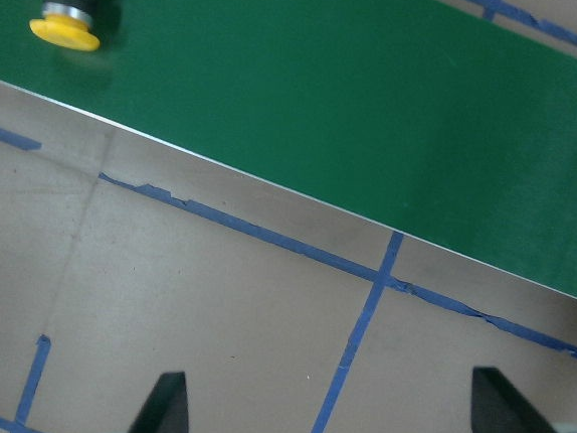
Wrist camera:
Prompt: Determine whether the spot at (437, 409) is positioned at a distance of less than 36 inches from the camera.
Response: Yes.

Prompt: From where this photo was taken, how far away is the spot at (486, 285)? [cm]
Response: About 40.2 centimetres.

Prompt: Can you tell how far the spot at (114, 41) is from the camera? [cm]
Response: About 30.7 centimetres.

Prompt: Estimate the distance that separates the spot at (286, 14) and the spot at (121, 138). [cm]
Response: About 17.1 centimetres.

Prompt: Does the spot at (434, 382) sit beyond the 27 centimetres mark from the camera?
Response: Yes.

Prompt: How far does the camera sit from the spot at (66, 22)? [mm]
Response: About 285 millimetres.

